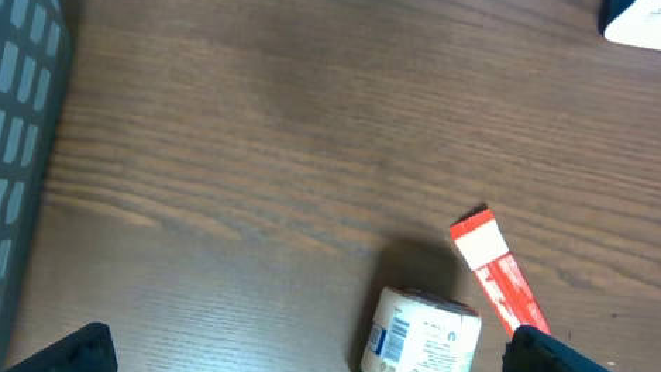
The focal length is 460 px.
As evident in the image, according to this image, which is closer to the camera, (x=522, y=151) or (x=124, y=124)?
(x=124, y=124)

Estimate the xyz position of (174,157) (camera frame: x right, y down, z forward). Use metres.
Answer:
(-0.116, -0.021, 0.333)

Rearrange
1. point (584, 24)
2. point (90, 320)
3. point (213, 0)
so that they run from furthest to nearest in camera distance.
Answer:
point (584, 24), point (213, 0), point (90, 320)

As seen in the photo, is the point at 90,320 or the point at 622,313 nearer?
the point at 90,320

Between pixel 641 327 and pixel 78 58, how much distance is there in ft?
1.553

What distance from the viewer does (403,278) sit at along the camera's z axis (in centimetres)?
34.3

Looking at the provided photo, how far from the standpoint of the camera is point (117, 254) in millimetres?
323

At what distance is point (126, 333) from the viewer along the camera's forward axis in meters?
0.320

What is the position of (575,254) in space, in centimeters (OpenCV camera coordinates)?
(18.7, 5.2, 35.8)

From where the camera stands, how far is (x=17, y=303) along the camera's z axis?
0.313m

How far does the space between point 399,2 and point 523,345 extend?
322mm

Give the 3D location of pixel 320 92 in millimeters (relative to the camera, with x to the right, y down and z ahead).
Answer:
(-8, -71, 348)

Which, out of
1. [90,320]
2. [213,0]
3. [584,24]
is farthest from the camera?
[584,24]

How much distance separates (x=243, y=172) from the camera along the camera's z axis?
33.7cm

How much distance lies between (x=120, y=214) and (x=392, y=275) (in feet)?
0.672

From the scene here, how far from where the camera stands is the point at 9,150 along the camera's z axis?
249mm

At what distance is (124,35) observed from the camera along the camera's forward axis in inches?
13.25

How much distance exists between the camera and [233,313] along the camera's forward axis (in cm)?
32.9

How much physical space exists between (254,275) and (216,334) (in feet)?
0.165

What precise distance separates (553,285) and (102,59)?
0.380 m

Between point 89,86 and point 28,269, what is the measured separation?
0.461 ft

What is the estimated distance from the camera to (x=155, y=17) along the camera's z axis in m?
0.340

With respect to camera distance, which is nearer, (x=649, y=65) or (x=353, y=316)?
(x=353, y=316)
